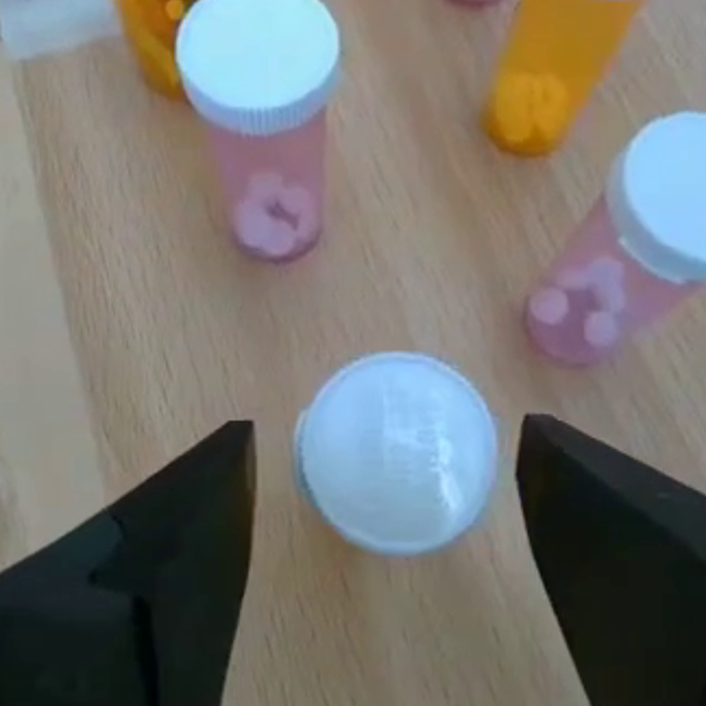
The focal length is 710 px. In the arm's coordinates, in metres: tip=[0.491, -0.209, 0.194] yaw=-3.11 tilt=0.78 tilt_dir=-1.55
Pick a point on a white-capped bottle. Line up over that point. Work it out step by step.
White-capped bottle: pixel (395, 452)
Where the gripper would land: (392, 447)
Gap right in the picture ≈ -0.001 m
Gap up in the picture ≈ -0.006 m
Picture right, in the arm's axes = (cos(yaw), sin(yaw)) = (cos(-3.11), sin(-3.11)) = (-1.000, -0.032)
Picture up, in the arm's axes = (-sin(yaw), cos(yaw)) = (0.032, -1.000)
Move = gap right · picture right + gap up · picture up = -0.001 · (-1.000, -0.032) + (-0.006) · (0.032, -1.000) = (0.001, 0.006) m
New position = tip + move = (0.491, -0.209) + (0.001, 0.006) = (0.492, -0.203) m
Distance to move = √(0.001² + 0.006²) = 0.006 m
Lined up before the move (within 0.02 m)? 0.006 < 0.02, so yes
